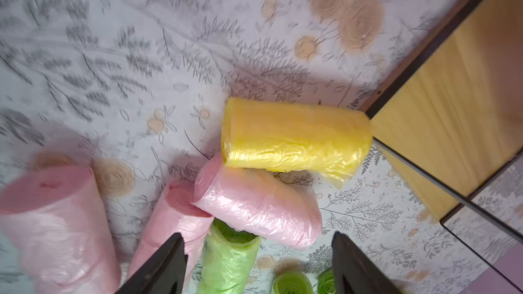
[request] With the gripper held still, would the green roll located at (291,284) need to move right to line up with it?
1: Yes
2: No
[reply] 2
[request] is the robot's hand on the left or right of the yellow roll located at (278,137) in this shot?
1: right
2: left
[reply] 2
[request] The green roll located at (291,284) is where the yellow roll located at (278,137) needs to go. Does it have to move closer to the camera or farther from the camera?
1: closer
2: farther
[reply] 2
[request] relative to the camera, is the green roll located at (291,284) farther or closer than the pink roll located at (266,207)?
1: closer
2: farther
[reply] 2
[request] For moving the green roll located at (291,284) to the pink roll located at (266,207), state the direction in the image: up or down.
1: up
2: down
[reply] 1
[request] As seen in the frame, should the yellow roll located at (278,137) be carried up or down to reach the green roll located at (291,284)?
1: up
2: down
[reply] 2
